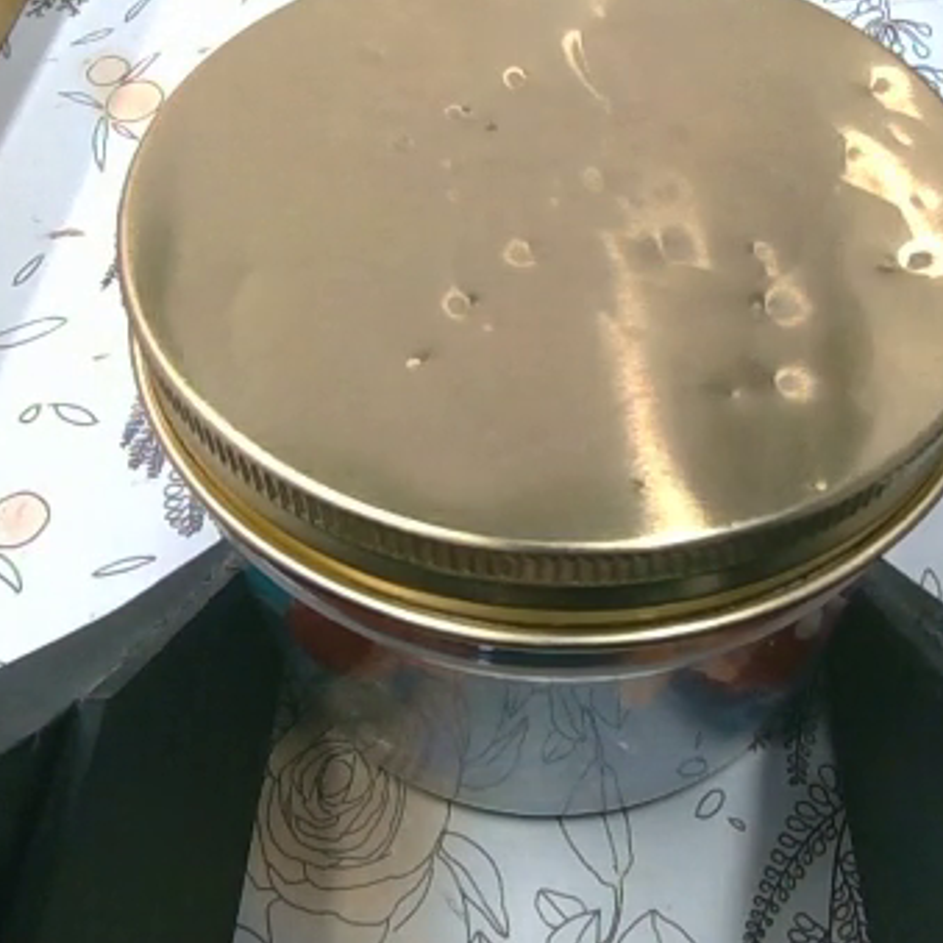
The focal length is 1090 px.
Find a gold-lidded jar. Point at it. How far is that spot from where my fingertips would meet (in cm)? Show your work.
Where the fingertips would meet: at (552, 562), depth ≈ 14.9 cm
Gold-lidded jar: at (568, 282), depth ≈ 9.4 cm
Forward = object depth − fingertip depth = 9.4 − 14.9 = -5.5 cm
Right of the fingertips ≈ 0.2 cm
Down from the fingertips ≈ -3.1 cm
Total distance = √(forward² + right² + down²) = √((-5.5)² + 0.2² + (-3.1)²) = 6.3 cm
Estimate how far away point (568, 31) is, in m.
0.113
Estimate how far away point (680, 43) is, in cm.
11.2
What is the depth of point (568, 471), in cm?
8.3
